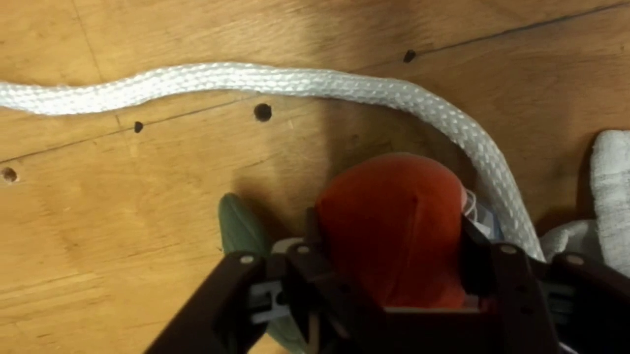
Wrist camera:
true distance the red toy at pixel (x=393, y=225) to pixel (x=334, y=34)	10 centimetres
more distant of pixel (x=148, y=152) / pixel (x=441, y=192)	Pixel (x=148, y=152)
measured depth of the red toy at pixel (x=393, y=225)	14 centimetres
